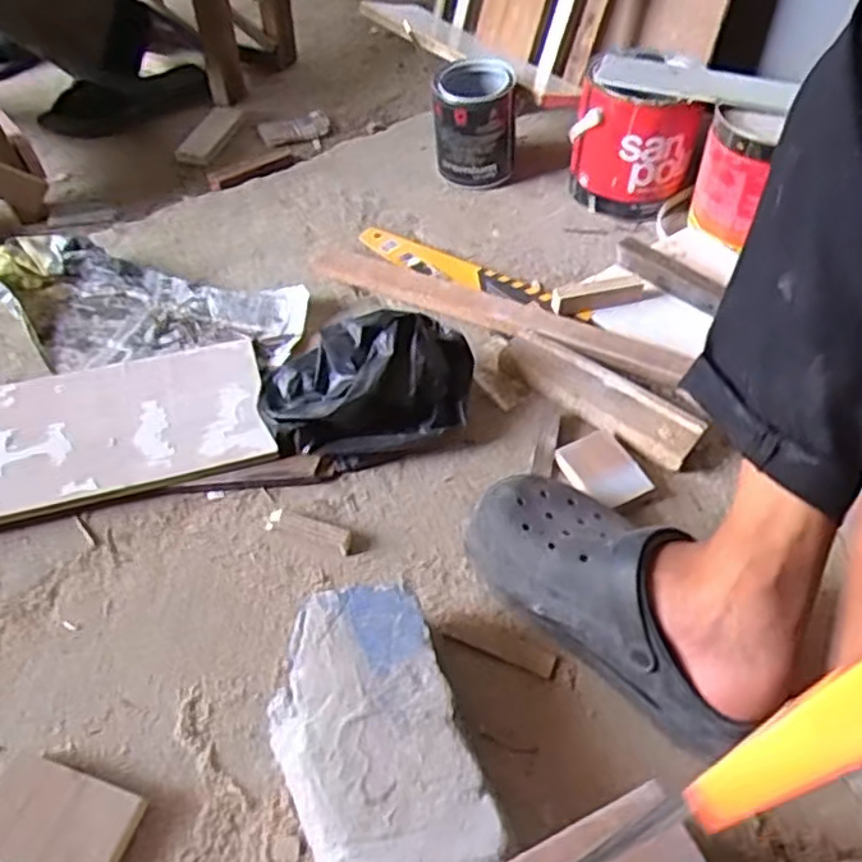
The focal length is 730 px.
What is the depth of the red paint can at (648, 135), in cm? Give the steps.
Opposite edges: (638, 49), (638, 222)
Real span ≈ 22.4 cm
Apparent span = 222 - 49 = 173 px
Distance = focal length * real span / apparent span = 730 * 22.4 / 173 = 94.5 cm
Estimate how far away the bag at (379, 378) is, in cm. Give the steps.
Opposite edges: (264, 421), (471, 351)
Real span ≈ 20.8 cm
Apparent span = sqrt((471 - 264)^2 + (421 - 351)^2) = 219 px
Distance = focal length * real span / apparent span = 730 * 20.8 / 219 = 69.3 cm
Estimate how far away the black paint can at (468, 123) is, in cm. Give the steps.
Opposite edges: (475, 59), (475, 189)
Real span ≈ 17.6 cm
Apparent span = 189 - 59 = 130 px
Distance = focal length * real span / apparent span = 730 * 17.6 / 130 = 98.8 cm
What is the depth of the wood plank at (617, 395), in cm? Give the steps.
Opposite edges: (510, 342), (692, 450)
Real span ≈ 21.4 cm
Apparent span = sqrt((692 - 510)^2 + (450 - 342)^2) = 212 px
Distance = focal length * real span / apparent span = 730 * 21.4 / 212 = 73.7 cm
